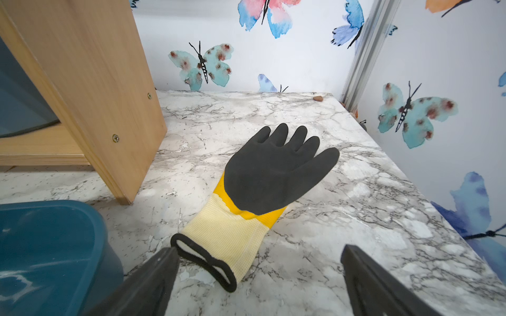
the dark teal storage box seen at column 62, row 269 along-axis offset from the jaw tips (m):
0.033
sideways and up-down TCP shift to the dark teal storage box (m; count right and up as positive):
[-0.168, -0.063]
